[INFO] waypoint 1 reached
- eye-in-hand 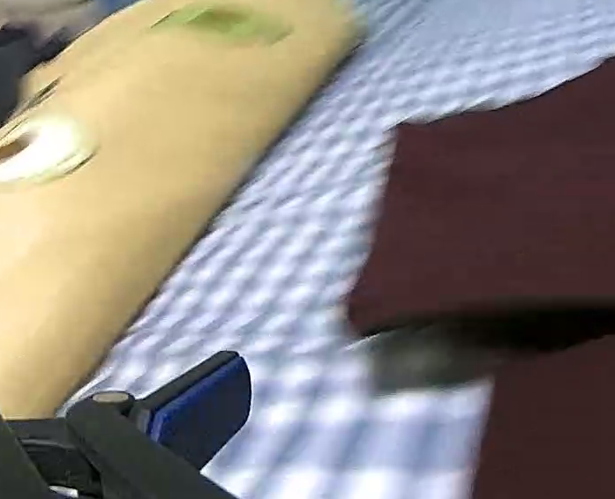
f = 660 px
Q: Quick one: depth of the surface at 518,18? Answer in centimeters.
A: 69.7 cm
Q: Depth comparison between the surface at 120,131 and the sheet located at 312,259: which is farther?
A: the surface at 120,131
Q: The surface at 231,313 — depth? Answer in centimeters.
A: 37.9 cm
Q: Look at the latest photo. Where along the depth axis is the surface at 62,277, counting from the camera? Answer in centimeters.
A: 38.5 cm
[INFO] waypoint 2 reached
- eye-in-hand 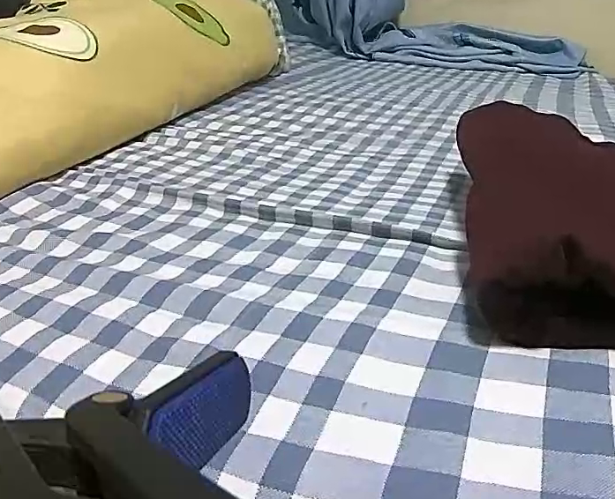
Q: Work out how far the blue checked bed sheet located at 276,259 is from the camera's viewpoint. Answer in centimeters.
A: 44.4 cm
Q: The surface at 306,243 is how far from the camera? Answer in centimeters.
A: 47.1 cm
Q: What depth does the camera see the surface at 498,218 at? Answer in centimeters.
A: 37.0 cm
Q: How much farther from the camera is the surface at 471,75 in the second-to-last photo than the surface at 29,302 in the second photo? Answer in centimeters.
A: 21.0 cm
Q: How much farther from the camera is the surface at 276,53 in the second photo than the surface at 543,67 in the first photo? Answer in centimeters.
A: 59.2 cm
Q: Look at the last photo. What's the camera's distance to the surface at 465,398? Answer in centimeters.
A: 29.6 cm
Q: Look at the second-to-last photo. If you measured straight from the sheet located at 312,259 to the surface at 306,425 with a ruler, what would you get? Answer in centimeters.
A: 14.4 cm
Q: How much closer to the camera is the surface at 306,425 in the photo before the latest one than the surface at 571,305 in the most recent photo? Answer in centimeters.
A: 6.8 cm
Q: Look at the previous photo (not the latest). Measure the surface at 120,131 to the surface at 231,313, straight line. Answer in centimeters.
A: 19.0 cm
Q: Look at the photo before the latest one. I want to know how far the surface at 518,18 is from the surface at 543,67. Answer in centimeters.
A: 21.7 cm
